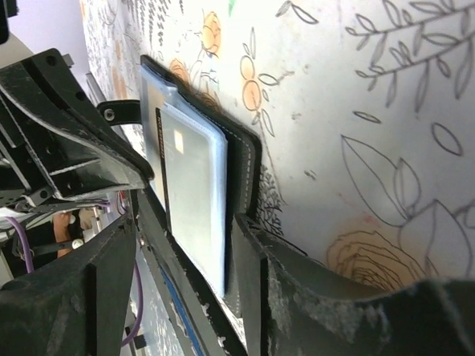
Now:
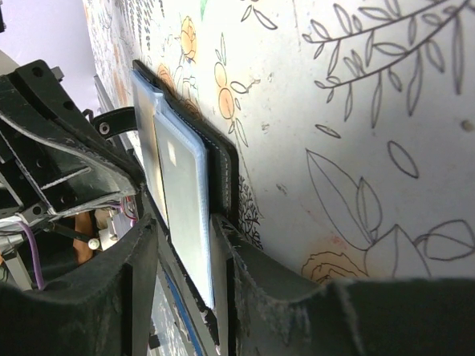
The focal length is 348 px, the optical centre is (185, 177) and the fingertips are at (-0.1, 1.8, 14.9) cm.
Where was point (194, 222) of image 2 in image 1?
[206, 214]
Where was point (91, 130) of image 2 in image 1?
[103, 122]
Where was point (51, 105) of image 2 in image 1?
[64, 95]
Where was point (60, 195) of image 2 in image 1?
[67, 181]
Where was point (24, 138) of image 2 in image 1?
[36, 125]
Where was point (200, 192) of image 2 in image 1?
[216, 182]
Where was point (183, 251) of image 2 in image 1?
[189, 245]
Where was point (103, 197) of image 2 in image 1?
[112, 187]
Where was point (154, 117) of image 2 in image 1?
[163, 111]
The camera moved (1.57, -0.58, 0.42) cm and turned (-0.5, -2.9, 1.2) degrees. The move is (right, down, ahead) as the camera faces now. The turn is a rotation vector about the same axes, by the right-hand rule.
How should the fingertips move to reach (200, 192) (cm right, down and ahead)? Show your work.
Same point in image 1: (216, 182)
Lens distortion: small
Without the rotation = (216, 182) rotated by (0.5, 2.9, -1.2) degrees = (234, 178)
Disparity in x = 234 − 200 = 34 px
Pixels from centre = 234 − 185 = 49 px
Depth = (focal length × move right − pixels from centre × move ahead) ÷ disparity = (348 × 1.57 − 49 × 0.42) ÷ 34 = (546.36 − 20.58) ÷ 34 = 525.78 ÷ 34 = 15.5 cm
Right of the camera = (x − centre x) × depth ÷ focal length = (200 − 185) × 15.5 ÷ 348 = 0.7 cm
Down from the camera = (y − centre y) × depth ÷ focal length = (192 − 177) × 15.5 ÷ 348 = 0.7 cm
Offset = (right, down, depth) − fingertips = (0.7, 0.7, 15.5) − (-0.1, 1.8, 14.9) = (0.8, -1.1, 0.6) cm
If I closed now, would that point be between the fingertips? maybe
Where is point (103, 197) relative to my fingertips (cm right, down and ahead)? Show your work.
Same point in image 1: (112, 187)
Lens distortion: small
Without the rotation = (112, 187) rotated by (0.5, 2.9, -1.2) degrees = (130, 185)
Disparity in x = 130 − 103 = 27 px
Pixels from centre = 130 − 185 = -55 px
Depth = (focal length × move right − pixels from centre × move ahead) ÷ disparity = (348 × 1.57 − (-55) × 0.42) ÷ 27 = (546.36 − (-23.1)) ÷ 27 = 569.46 ÷ 27 = 21.1 cm
Right of the camera = (x − centre x) × depth ÷ focal length = (103 − 185) × 21.1 ÷ 348 = -5.0 cm
Down from the camera = (y − centre y) × depth ÷ focal length = (197 − 177) × 21.1 ÷ 348 = 1.2 cm
Offset = (right, down, depth) − fingertips = (-5.0, 1.2, 21.1) − (-0.1, 1.8, 14.9) = (-4.9, -0.6, 6.2) cm
If I closed now, would that point be between the fingertips? no
